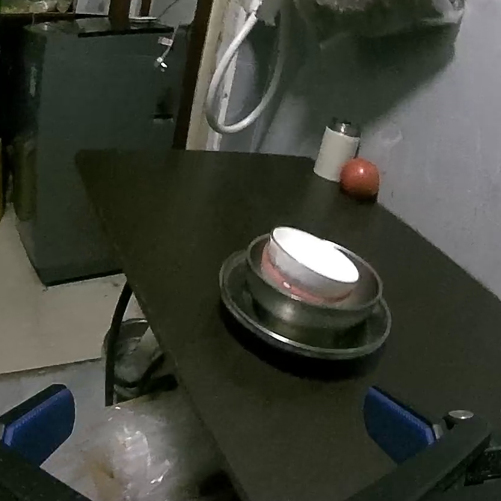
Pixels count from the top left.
- To grasp the red ball, what opening width is needed? Report lengths in centimetres. Tell me briefly.
- Somewhere near 7.1 centimeters.
- Find the distance between the black table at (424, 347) and the red ball at (359, 177). Report lengths in centimetres. Tell me briefly.
- I'd say 38.0 centimeters.
